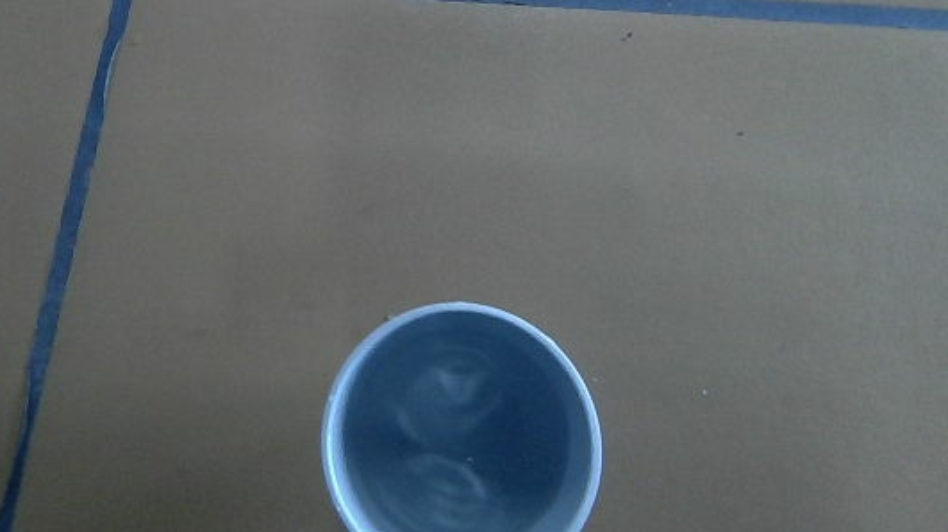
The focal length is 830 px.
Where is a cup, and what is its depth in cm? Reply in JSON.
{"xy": [461, 440], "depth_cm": 31.0}
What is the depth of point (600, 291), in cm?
34.5
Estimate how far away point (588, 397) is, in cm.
23.3
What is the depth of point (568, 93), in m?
0.37
